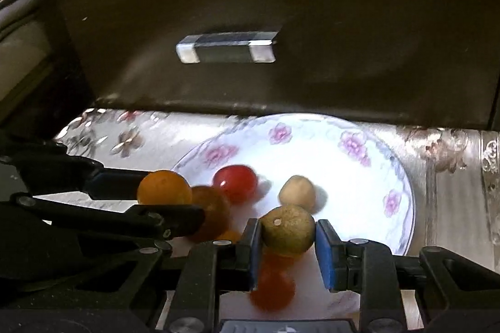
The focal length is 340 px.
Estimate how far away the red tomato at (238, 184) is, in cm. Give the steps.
True span ≈ 3.2 cm
Edge pixels: (222, 167), (253, 199)
Span in pixels = √((253 − 222)² + (199 − 167)²) = 45 px
Depth = focal length × true span ÷ span in pixels = 340 × 3.2 ÷ 45 = 24.2 cm
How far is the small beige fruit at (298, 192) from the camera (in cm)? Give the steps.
True span ≈ 2.4 cm
Edge pixels: (281, 187), (316, 197)
Span in pixels = √((316 − 281)² + (197 − 187)²) = 36 px
Depth = focal length × true span ÷ span in pixels = 340 × 2.4 ÷ 36 = 22.7 cm
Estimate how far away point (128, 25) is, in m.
0.294
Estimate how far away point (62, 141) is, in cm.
35.7
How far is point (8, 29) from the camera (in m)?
0.299
